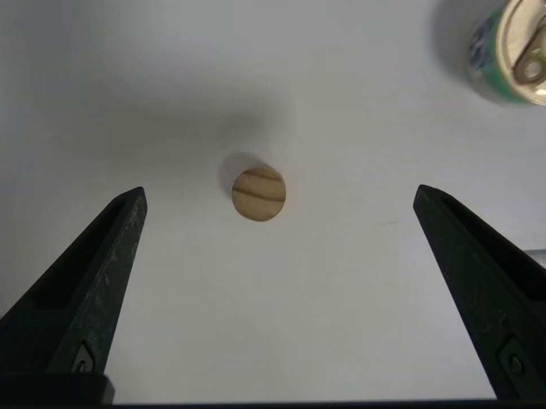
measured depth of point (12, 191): 24.3 cm
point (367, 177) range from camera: 23.2 cm
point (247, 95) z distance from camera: 22.7 cm
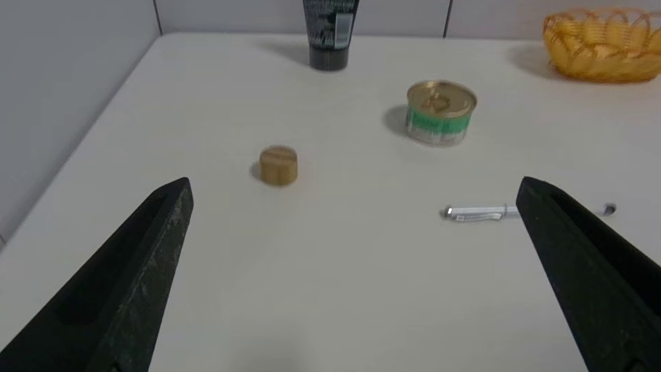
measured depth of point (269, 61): 56.0 cm
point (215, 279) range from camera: 30.2 cm
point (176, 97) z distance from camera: 48.8 cm
